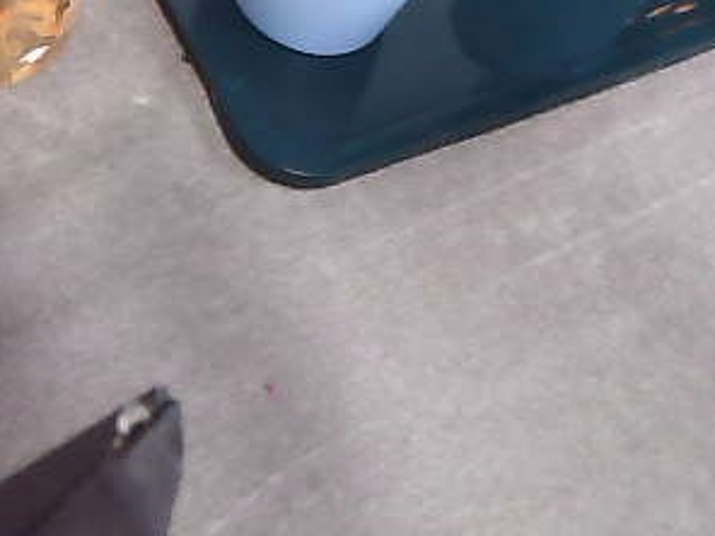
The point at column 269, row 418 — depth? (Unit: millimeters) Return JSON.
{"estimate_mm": 321}
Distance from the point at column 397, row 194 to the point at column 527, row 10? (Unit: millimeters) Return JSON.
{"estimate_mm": 98}
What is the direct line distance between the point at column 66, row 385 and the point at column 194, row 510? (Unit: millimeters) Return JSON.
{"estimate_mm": 47}
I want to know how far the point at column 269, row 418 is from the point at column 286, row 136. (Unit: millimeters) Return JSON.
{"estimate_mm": 89}
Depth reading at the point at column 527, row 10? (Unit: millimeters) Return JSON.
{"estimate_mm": 403}
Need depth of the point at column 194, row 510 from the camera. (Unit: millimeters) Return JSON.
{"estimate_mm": 307}
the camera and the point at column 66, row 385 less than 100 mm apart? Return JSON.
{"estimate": false}
